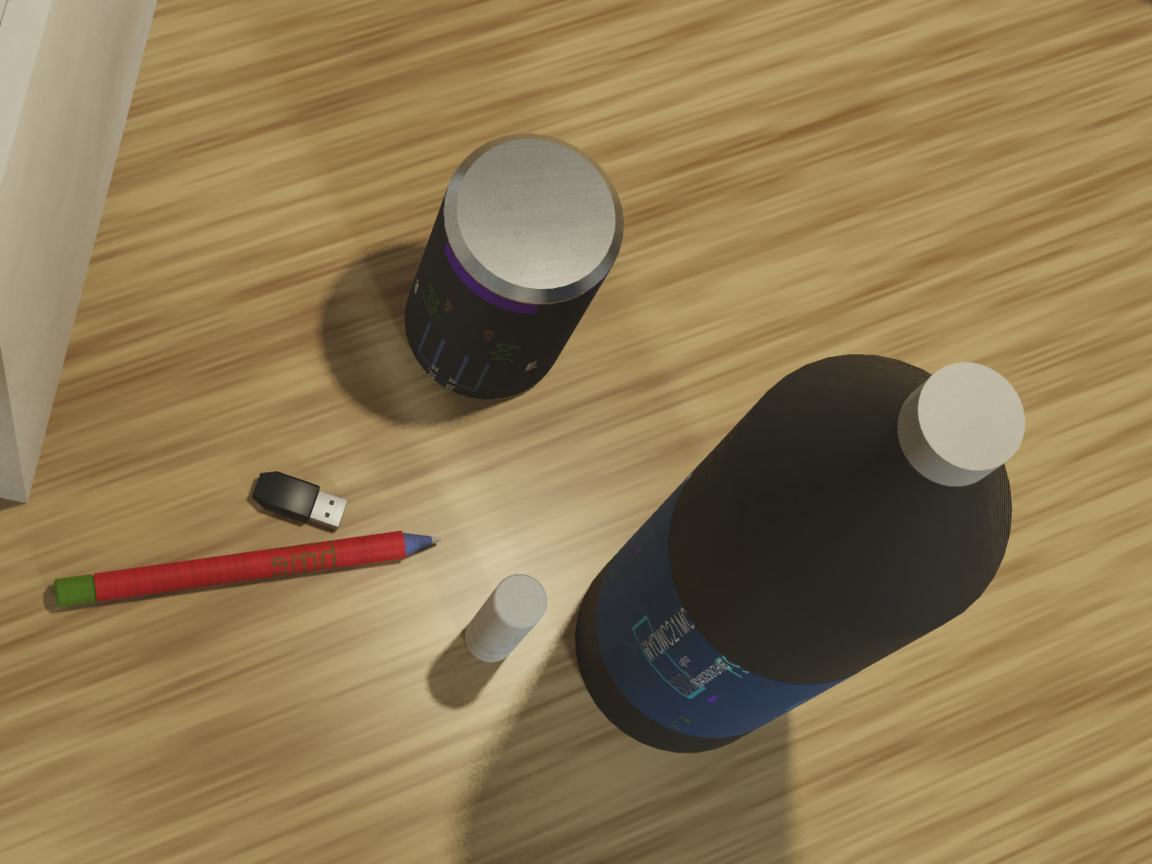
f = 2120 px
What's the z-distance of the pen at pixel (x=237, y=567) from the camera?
about 81.2 centimeters
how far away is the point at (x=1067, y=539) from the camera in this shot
about 89.8 centimeters
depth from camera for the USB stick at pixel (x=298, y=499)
about 82.8 centimeters
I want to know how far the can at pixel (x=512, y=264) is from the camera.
about 75.1 centimeters
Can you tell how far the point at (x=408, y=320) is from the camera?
about 85.1 centimeters
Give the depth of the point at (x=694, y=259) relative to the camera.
about 90.1 centimeters
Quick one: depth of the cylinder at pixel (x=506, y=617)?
about 76.8 centimeters
